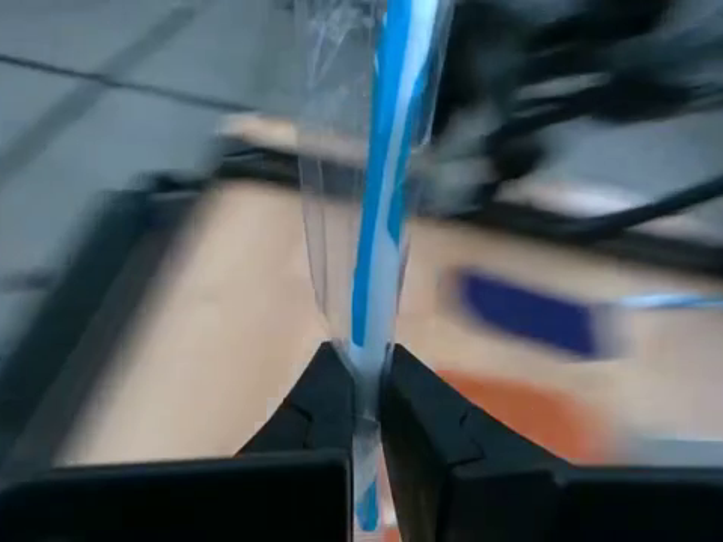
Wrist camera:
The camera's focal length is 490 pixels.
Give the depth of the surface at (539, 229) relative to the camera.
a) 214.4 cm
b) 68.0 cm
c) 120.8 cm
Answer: b
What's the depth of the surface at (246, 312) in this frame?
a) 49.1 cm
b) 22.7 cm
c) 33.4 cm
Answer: a
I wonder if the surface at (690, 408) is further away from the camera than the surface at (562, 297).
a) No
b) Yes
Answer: a
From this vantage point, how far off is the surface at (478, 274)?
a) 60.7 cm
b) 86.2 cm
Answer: a
